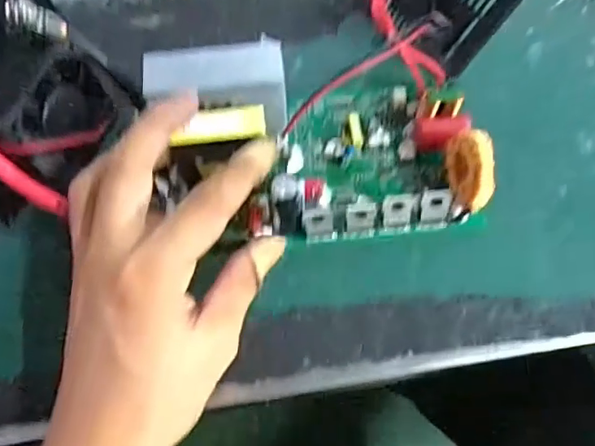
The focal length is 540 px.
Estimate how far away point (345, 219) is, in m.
0.26
